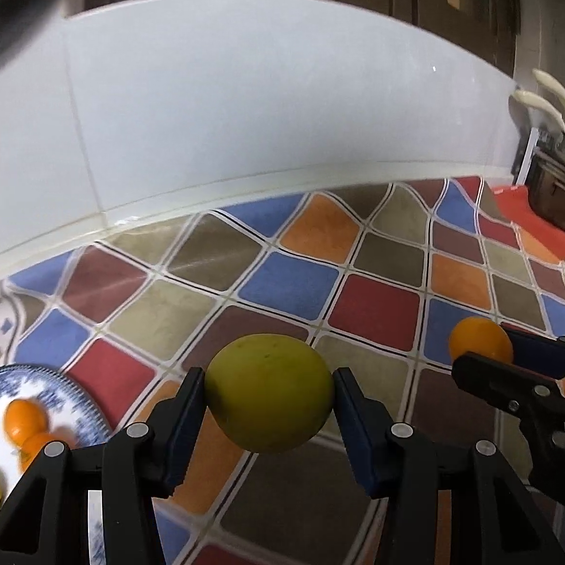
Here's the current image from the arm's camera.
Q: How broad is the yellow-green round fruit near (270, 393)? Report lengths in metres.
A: ~0.048 metres.
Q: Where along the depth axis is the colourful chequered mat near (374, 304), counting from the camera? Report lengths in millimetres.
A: ~232 millimetres.
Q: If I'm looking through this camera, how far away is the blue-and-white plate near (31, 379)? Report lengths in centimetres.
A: ~16.3 centimetres.
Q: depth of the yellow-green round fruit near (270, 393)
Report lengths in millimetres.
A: ~99 millimetres.
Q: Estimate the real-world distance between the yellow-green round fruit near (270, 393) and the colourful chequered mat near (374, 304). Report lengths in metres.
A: ~0.161 metres.
